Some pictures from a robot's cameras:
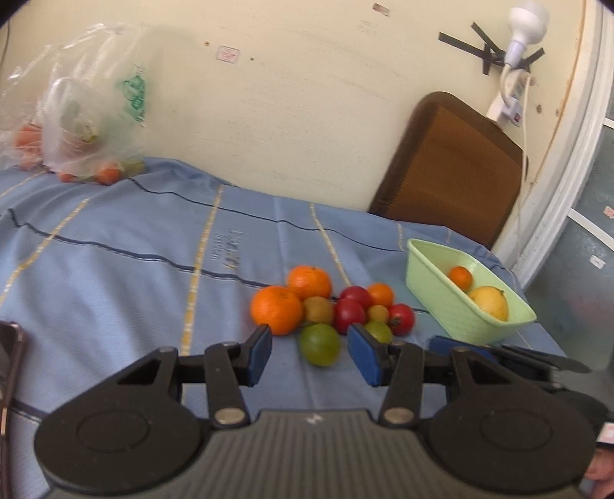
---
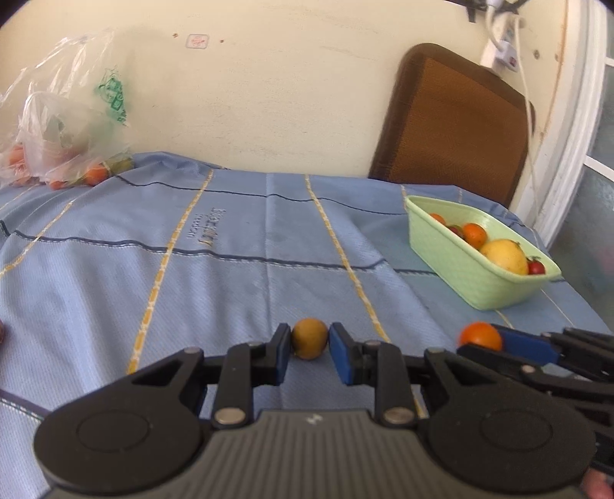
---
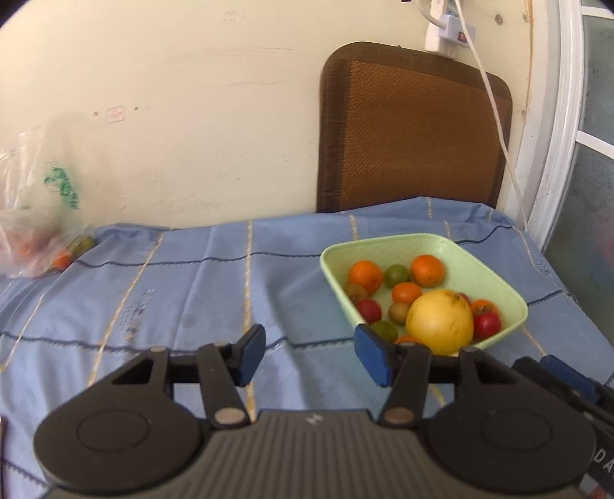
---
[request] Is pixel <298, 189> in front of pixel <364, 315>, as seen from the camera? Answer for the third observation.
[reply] No
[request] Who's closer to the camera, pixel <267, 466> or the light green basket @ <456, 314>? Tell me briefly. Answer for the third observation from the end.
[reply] Pixel <267, 466>.
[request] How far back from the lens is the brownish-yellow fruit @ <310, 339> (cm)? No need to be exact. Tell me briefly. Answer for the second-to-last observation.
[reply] Roughly 15cm.
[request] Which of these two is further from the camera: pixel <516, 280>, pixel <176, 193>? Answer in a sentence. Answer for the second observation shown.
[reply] Pixel <176, 193> is deeper.
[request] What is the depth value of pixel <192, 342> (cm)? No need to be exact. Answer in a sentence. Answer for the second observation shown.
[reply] It's about 16cm away.
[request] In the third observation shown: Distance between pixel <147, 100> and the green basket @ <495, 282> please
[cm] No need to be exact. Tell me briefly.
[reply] 53cm or so.
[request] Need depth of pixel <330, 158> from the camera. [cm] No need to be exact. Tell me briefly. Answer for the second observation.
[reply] Depth: 48cm.
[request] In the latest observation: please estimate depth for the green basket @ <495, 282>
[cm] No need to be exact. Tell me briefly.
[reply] Approximately 27cm.
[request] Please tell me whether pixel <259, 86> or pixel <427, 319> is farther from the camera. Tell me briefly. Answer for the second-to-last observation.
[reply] Pixel <259, 86>, I'd say.
